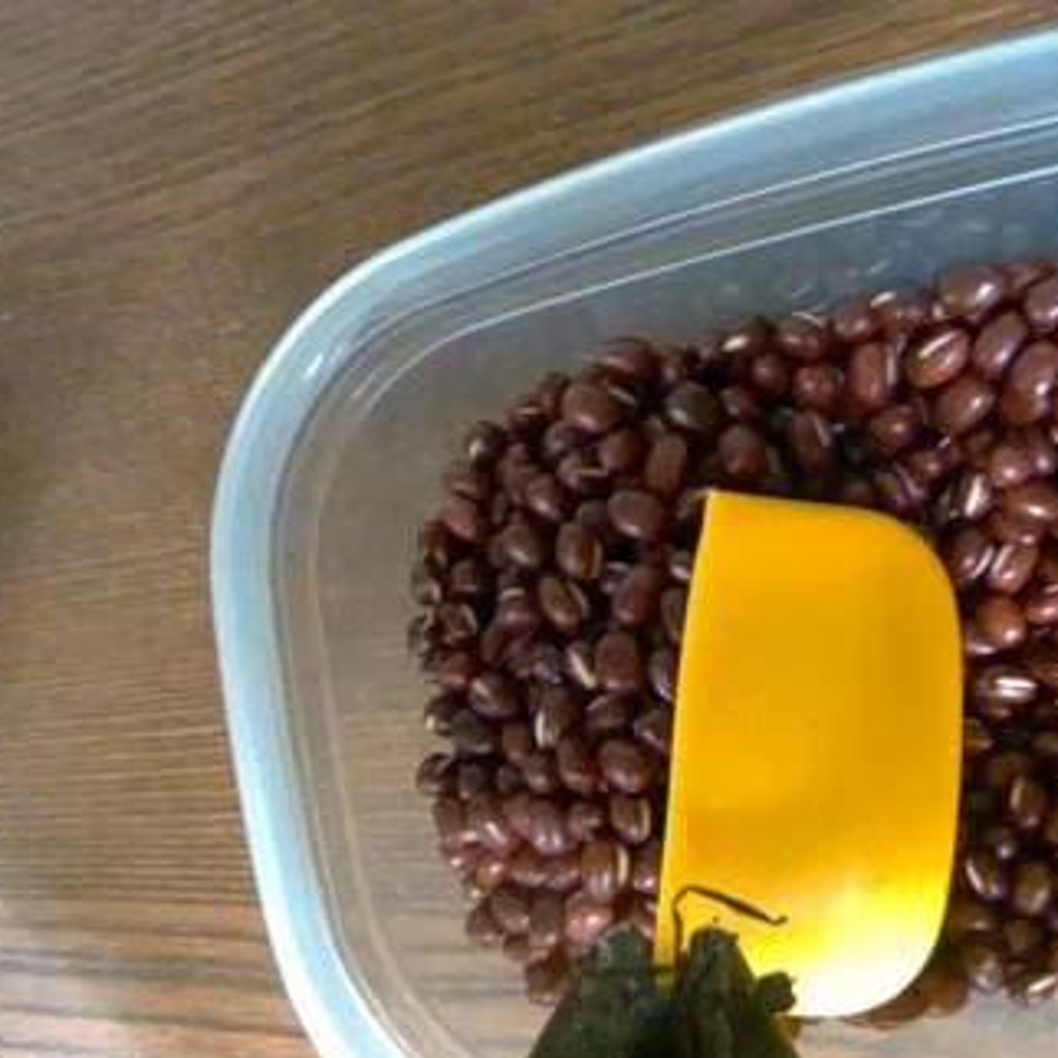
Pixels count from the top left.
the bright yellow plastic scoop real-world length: 5.2 cm.
